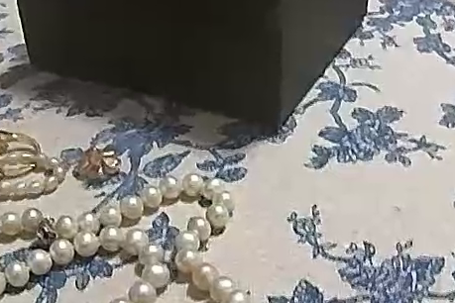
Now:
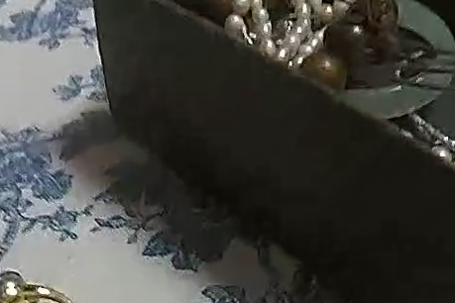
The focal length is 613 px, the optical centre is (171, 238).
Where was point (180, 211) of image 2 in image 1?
[84, 94]
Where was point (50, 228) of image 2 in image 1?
[4, 118]
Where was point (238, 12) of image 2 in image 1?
out of view
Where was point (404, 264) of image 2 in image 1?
[215, 56]
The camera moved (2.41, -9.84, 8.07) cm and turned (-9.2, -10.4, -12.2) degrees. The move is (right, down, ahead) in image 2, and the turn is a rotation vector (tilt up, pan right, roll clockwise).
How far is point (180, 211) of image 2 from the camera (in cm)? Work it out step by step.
In image 1: (84, 94)
Lens distortion: small
With the camera's turn undone = (84, 94) rotated by (9.2, 10.4, 12.2) degrees = (238, -18)
Shift in y = -18 − 211 = -229 px
Pixels from centre = -18 − 238 = -256 px
Depth = (focal length × move down − pixels from centre × move ahead) ÷ shift = (613 × (-9.84) − (-256) × 8.07) ÷ (-229) = (-6031.92 − (-2065.92)) ÷ (-229) = -3966 ÷ (-229) = 17.3 cm
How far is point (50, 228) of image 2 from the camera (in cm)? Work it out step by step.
In image 1: (4, 118)
Lens distortion: too large to triangulate
Depth by eye ≈ 16.8 cm
